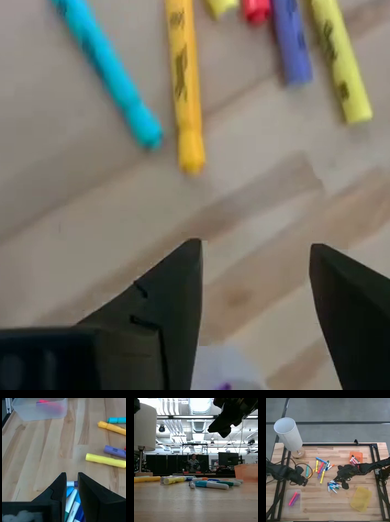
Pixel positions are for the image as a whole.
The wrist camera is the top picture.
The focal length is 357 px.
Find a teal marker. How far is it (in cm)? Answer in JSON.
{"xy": [108, 69], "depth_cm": 22.3}
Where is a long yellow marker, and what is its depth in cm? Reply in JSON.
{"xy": [184, 79], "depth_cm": 22.5}
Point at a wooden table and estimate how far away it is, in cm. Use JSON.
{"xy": [18, 203], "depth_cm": 22.5}
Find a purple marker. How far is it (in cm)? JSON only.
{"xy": [291, 41], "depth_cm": 23.7}
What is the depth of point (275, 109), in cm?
25.3
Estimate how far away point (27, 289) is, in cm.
22.8
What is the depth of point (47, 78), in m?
0.225
